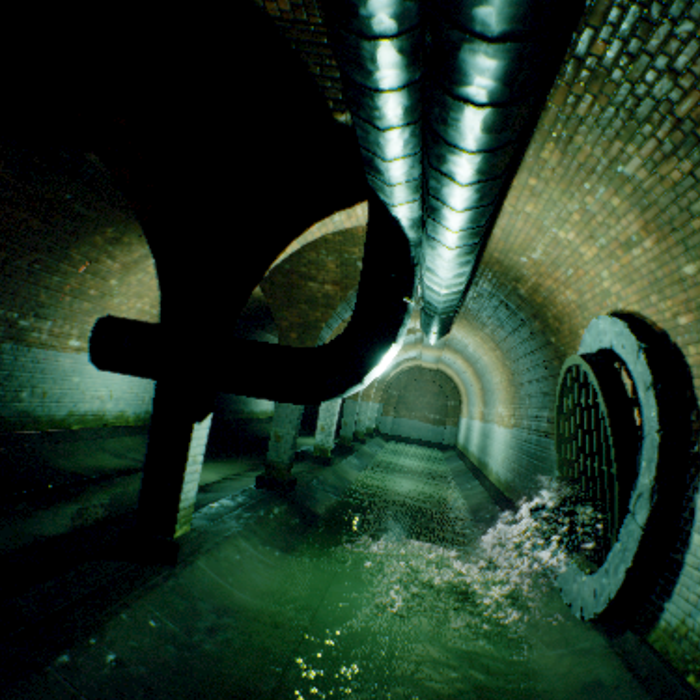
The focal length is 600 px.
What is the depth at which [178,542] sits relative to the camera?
5.88 metres

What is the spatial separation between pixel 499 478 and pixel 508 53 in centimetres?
1407

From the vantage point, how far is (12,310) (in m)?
10.8

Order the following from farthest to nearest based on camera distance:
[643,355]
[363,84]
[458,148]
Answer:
1. [643,355]
2. [363,84]
3. [458,148]

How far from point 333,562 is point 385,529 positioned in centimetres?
346

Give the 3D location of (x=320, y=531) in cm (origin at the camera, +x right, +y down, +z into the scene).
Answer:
(-48, 297, 958)

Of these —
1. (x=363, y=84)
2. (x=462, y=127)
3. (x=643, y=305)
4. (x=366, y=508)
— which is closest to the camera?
(x=462, y=127)

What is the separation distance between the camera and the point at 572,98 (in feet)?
14.4

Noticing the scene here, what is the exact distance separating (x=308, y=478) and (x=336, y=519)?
2.38 meters

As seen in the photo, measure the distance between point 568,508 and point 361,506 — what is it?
5879mm

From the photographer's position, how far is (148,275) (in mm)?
13841

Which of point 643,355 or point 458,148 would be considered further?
point 643,355

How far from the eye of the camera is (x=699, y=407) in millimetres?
4837

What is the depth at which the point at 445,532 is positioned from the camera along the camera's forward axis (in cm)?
1150

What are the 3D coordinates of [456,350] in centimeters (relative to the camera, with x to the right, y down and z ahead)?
(388, 4, 2146)

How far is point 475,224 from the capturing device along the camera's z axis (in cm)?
478

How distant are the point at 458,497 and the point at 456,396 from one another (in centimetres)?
1917

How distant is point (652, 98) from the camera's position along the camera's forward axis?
12.7ft

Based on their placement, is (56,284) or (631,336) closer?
(631,336)

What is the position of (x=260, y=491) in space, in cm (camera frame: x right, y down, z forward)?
(-157, 254, 1054)

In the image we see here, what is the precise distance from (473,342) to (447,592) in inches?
412

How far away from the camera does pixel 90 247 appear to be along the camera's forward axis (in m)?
11.6

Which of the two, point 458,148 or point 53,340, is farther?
point 53,340
